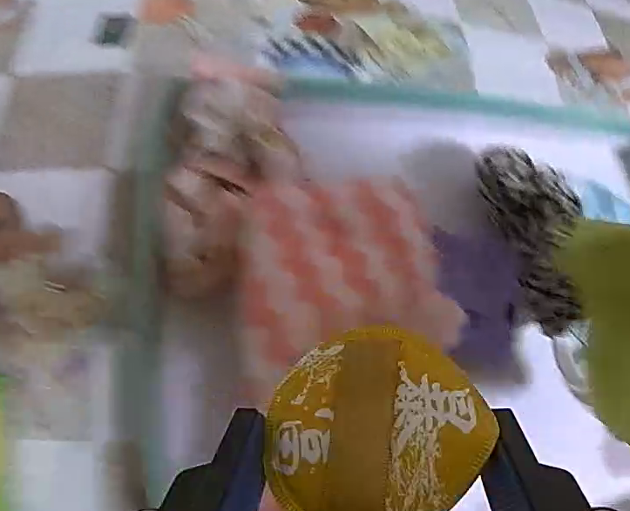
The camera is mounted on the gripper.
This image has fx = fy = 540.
[request] What's the camera's distance to the point at [382, 386]? Roughly is fine. Reply in plain English.
[reply] Close to 11 cm.
[request] What's the camera depth reading for the point at [296, 319]? Roughly is fine. Reply in plain English.
[reply] Somewhere near 18 cm.
[request] Which is the far one, the point at [269, 420] or the point at [3, 411]? Reply in plain English.
[reply] Farther: the point at [3, 411]
[request] Which has more distance from the camera: the point at [409, 15] or the point at [249, 285]? Reply in plain English.
[reply] Probably the point at [409, 15].
